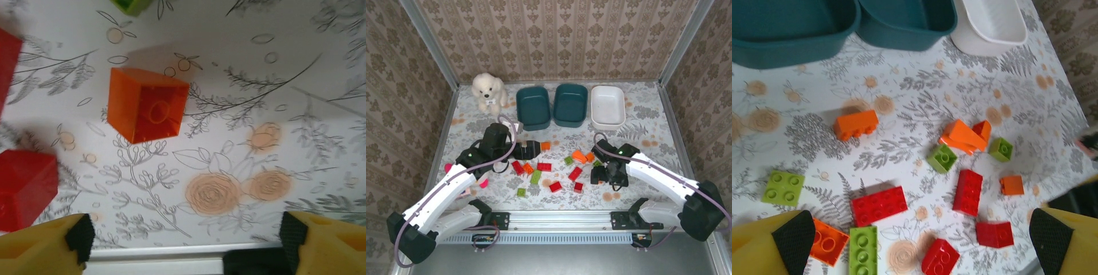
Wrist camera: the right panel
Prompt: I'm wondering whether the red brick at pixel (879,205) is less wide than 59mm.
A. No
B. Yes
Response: B. Yes

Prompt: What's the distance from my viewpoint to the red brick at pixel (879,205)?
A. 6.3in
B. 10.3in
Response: B. 10.3in

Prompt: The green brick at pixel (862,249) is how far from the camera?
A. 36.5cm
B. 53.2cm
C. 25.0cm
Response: C. 25.0cm

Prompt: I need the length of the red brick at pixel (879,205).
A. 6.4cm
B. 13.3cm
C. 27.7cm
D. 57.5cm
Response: A. 6.4cm

